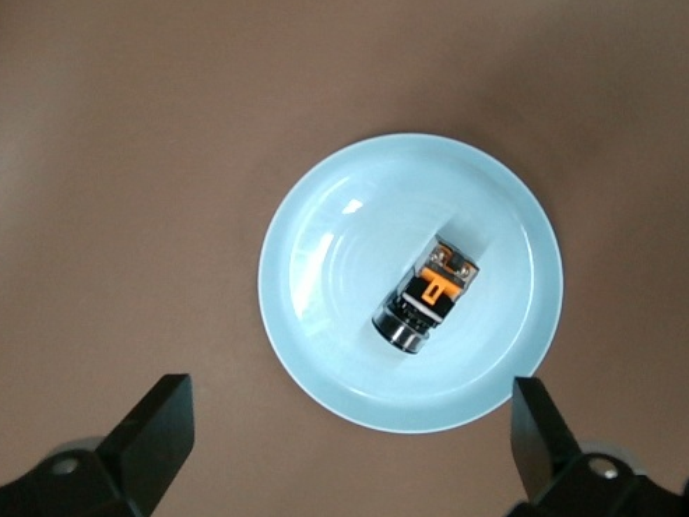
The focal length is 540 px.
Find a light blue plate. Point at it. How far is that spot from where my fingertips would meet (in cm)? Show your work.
Where the fingertips would meet: at (353, 406), depth ≈ 16.4 cm
Light blue plate: at (357, 222), depth ≈ 33.9 cm
Forward = object depth - fingertip depth = 33.9 - 16.4 = 17.5 cm
Right of the fingertips ≈ -0.9 cm
Down from the fingertips ≈ -4.9 cm
Total distance = √(forward² + right² + down²) = √(17.5² + (-0.9)² + (-4.9)²) = 18.2 cm
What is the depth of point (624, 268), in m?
0.342
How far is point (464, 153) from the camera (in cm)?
32.5
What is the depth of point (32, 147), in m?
0.351
